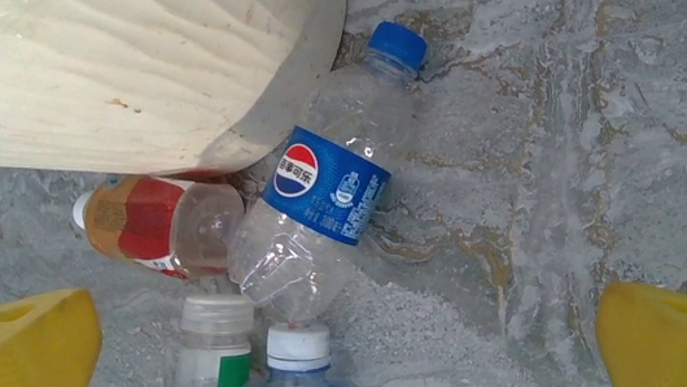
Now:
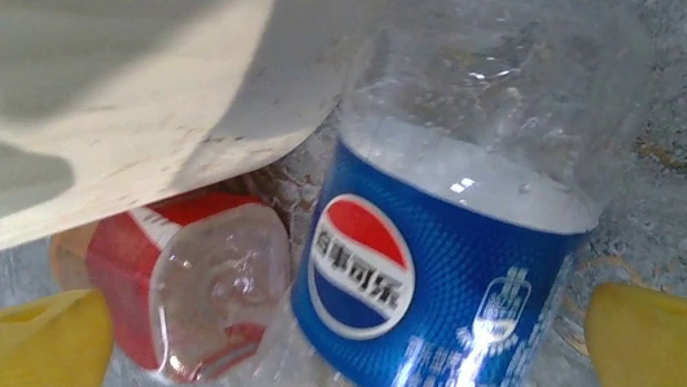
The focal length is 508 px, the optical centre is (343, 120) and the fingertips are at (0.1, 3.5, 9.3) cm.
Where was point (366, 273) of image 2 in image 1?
[299, 171]
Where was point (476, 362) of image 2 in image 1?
[335, 209]
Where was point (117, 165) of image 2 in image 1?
[195, 126]
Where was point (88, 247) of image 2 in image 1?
[130, 192]
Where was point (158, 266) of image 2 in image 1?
[182, 197]
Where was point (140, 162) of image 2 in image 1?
[203, 129]
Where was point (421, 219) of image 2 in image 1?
[323, 150]
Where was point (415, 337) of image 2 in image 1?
[314, 195]
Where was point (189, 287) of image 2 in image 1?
[193, 216]
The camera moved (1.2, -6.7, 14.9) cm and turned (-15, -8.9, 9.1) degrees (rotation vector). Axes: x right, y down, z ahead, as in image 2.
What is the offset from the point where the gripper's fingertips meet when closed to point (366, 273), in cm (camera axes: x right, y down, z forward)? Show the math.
Same point in image 1: (299, 171)
Lens distortion: small
Corrected for the turn = (299, 171) rotated by (15, 8.9, -9.1) degrees = (376, 37)
Shift in y = 37 − 273 = -236 px
Pixels from centre = 37 − 120 = -83 px
Depth = (focal length × move down − pixels from centre × move ahead) ÷ shift = (508 × (-6.7) − (-83) × 14.9) ÷ (-236) = (-3403.6 − (-1236.7)) ÷ (-236) = -2166.9 ÷ (-236) = 9.2 cm
Right of the camera = (x − centre x) × depth ÷ focal length = (366 − 343) × 9.2 ÷ 508 = 0.4 cm
Down from the camera = (y − centre y) × depth ÷ focal length = (273 − 120) × 9.2 ÷ 508 = 2.8 cm
From the fingertips = (right, down, depth) − fingertips = (0.4, 2.8, 9.2) − (0.1, 3.5, 9.3) = (0.3, -0.7, -0.1) cm
Between the fingers? yes
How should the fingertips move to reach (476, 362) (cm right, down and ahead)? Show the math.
Same point in image 1: (335, 209)
Lens distortion: small
Corrected for the turn = (335, 209) rotated by (15, 8.9, -9.1) degrees = (418, 69)
Shift in y = 69 − 362 = -293 px
Pixels from centre = 69 − 120 = -51 px
Depth = (focal length × move down − pixels from centre × move ahead) ÷ shift = (508 × (-6.7) − (-51) × 14.9) ÷ (-293) = (-3403.6 − (-759.9)) ÷ (-293) = -2643.7 ÷ (-293) = 9.0 cm
Right of the camera = (x − centre x) × depth ÷ focal length = (476 − 343) × 9.0 ÷ 508 = 2.4 cm
Down from the camera = (y − centre y) × depth ÷ focal length = (362 − 120) × 9.0 ÷ 508 = 4.3 cm
From the fingertips = (right, down, depth) − fingertips = (2.4, 4.3, 9.0) − (0.1, 3.5, 9.3) = (2.3, 0.8, -0.3) cm
Between the fingers? maybe
